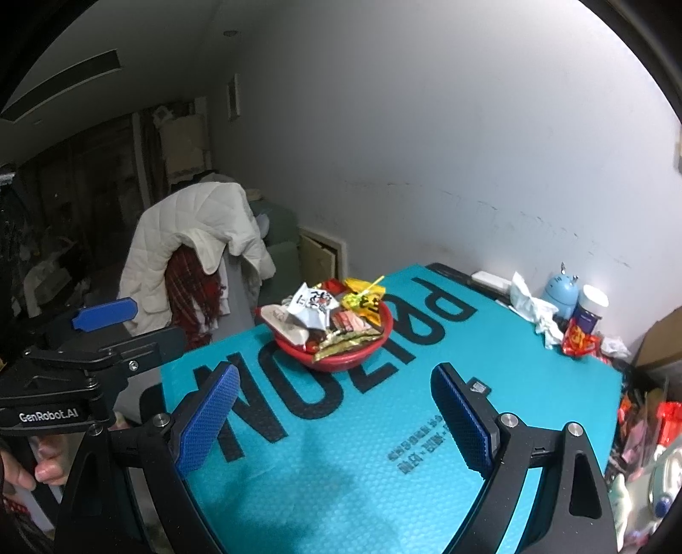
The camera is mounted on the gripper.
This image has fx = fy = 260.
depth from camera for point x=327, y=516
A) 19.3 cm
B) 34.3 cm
A) 19.3 cm
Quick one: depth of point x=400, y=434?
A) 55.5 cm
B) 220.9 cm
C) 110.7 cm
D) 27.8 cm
D) 27.8 cm
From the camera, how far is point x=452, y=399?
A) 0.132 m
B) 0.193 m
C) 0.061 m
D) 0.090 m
D) 0.090 m
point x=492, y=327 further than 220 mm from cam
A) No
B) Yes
B) Yes
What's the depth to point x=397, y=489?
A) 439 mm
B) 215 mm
B) 215 mm
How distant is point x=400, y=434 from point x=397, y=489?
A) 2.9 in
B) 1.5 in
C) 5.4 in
A) 2.9 in
